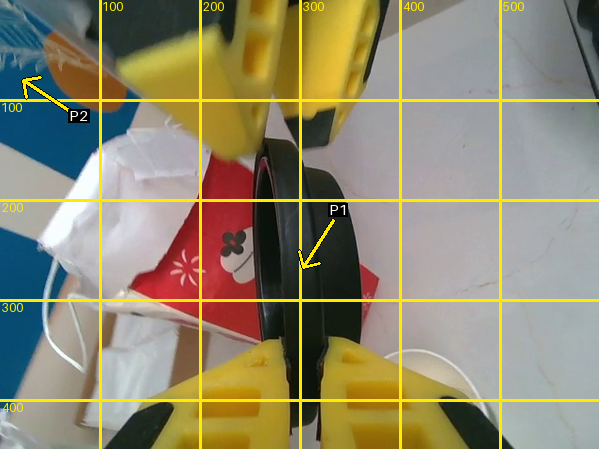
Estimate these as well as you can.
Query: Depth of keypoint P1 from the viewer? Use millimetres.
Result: Roughly 80 mm
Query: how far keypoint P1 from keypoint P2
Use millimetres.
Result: Roughly 757 mm
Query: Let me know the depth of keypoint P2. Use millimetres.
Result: Roughly 618 mm
